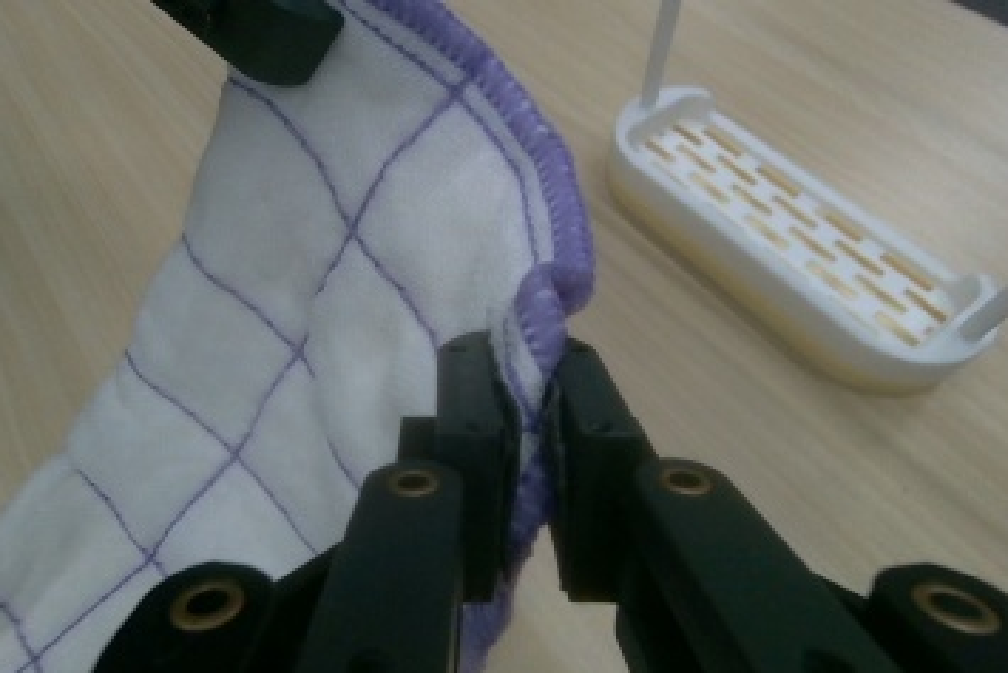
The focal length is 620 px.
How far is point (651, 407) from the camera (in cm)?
23.1
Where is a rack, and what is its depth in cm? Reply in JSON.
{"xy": [790, 237], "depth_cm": 25.4}
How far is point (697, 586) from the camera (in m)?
0.054
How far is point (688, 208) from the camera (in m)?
0.248
